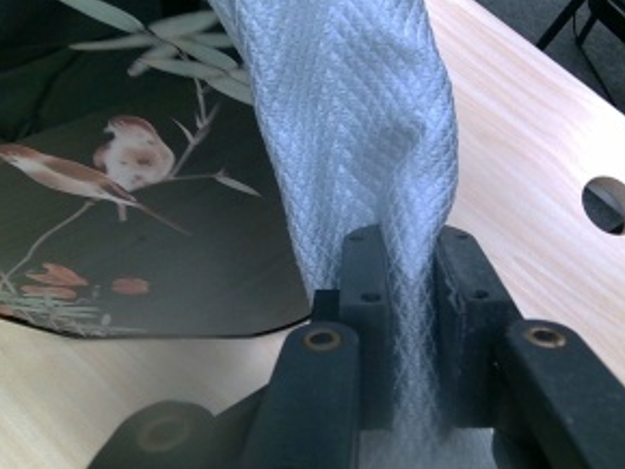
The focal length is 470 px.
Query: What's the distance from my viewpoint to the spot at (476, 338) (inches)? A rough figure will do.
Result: Looks like 3 inches.
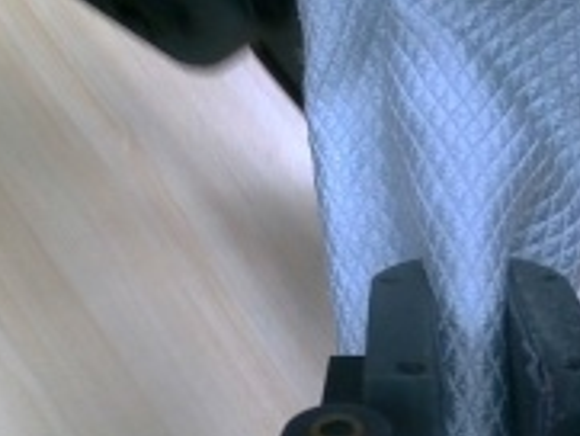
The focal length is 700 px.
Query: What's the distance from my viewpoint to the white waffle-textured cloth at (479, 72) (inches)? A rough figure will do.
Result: Looks like 4 inches.
